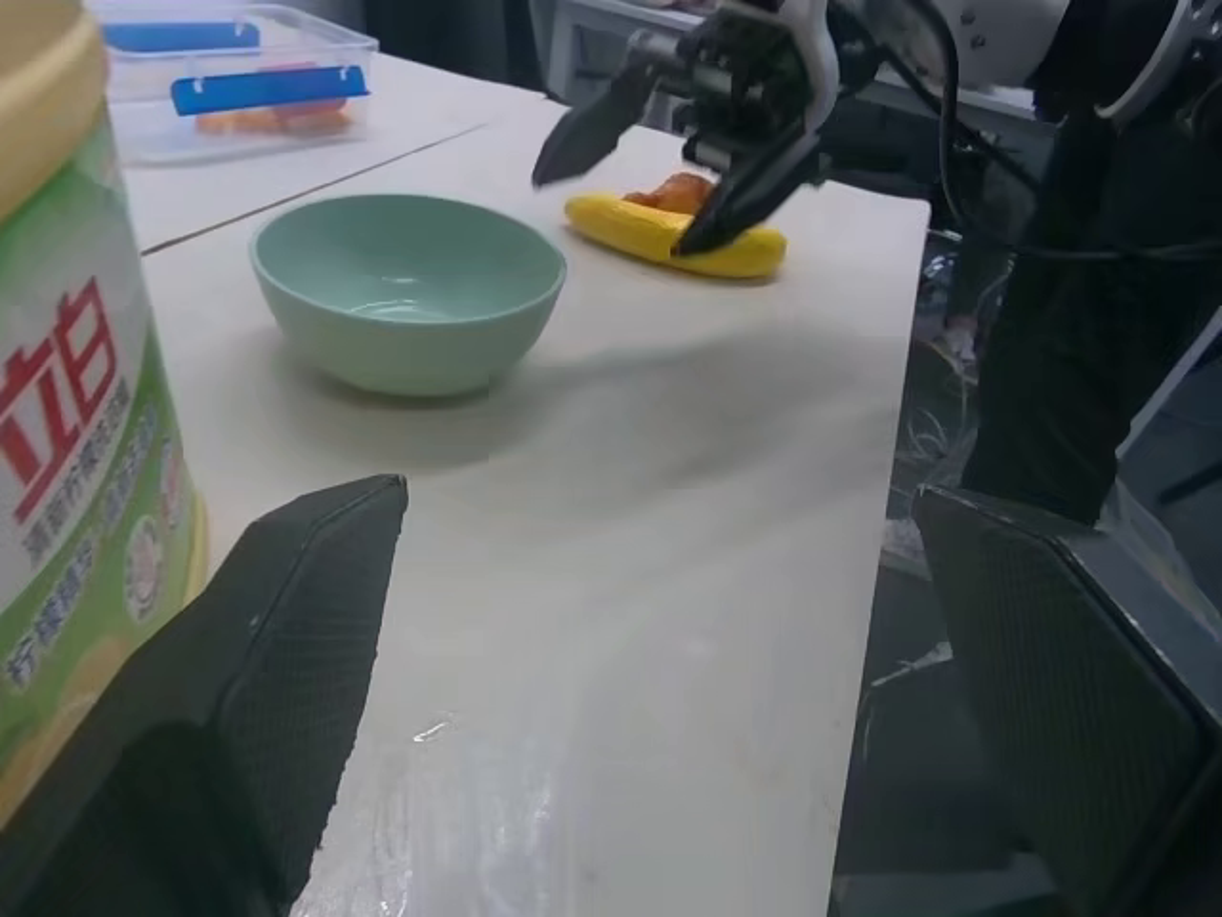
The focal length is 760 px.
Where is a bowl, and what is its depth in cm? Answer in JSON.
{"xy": [417, 297], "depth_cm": 36.9}
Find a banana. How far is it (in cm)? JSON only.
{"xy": [638, 230], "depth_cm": 46.9}
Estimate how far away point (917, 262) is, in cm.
55.2
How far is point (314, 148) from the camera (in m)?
0.551
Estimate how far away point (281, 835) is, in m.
0.067
